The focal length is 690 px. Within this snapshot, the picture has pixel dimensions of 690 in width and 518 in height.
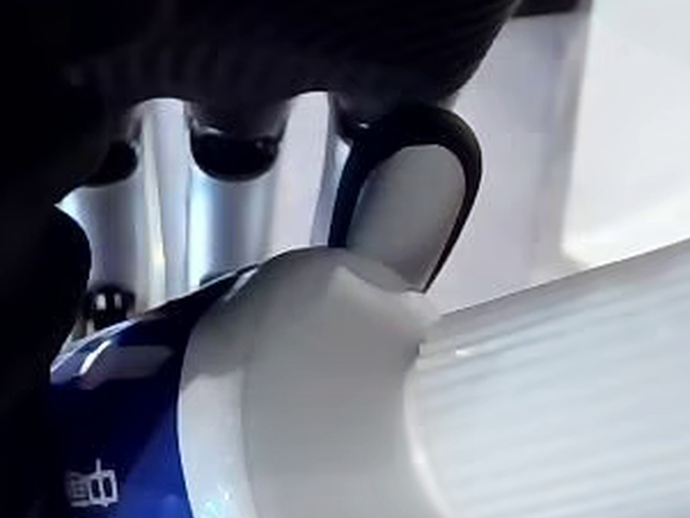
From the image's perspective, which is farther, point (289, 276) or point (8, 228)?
point (289, 276)

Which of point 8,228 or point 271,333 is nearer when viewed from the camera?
point 8,228

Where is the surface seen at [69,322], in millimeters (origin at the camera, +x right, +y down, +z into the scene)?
(-27, 6, 66)

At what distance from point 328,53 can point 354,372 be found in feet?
0.106

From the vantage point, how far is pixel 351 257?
8.5 centimetres

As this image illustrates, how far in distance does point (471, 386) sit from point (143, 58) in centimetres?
4.4

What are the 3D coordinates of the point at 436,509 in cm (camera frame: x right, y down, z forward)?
(1.0, 2.7, 7.5)

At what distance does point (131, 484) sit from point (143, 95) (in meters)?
0.043

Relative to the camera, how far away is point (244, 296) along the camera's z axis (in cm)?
7.8

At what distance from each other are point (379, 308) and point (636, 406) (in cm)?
2.6

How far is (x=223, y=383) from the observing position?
0.071 m

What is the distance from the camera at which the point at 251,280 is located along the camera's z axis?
0.081 metres

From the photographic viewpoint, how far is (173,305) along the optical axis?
87 millimetres

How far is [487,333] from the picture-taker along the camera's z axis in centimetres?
7.5

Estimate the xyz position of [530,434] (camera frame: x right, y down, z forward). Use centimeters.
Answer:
(1.8, 1.7, 7.1)

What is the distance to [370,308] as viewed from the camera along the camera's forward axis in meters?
0.079

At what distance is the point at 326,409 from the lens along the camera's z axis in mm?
72

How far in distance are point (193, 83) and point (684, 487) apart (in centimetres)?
6.1

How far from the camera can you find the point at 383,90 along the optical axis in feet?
0.281
